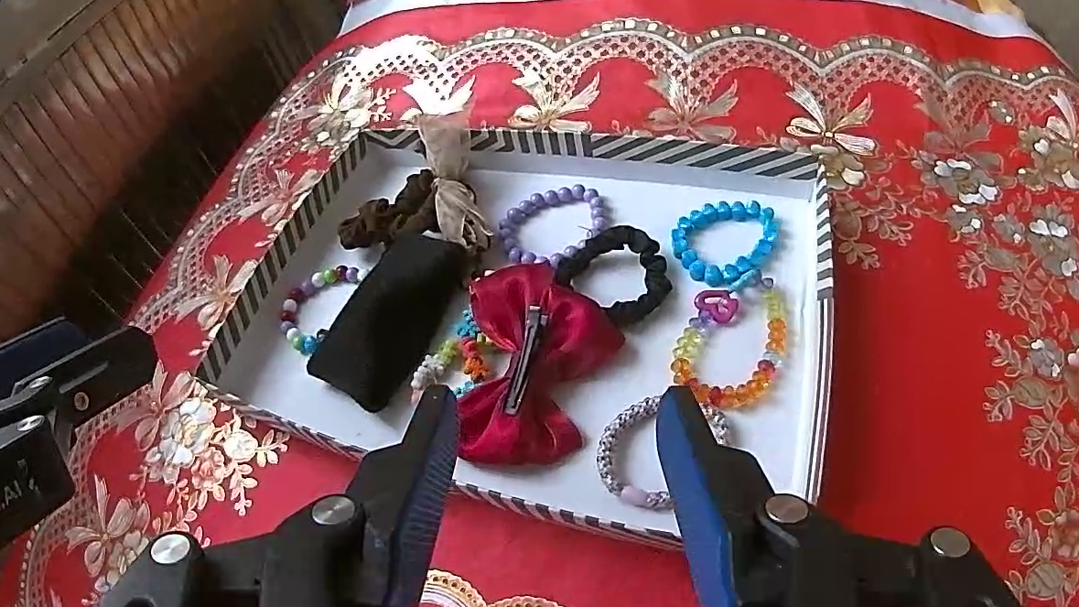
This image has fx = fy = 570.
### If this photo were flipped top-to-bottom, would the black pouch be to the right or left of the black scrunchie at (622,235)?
Left.

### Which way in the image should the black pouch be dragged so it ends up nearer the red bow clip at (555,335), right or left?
Right.

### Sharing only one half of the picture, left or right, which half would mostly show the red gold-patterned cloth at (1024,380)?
Right.

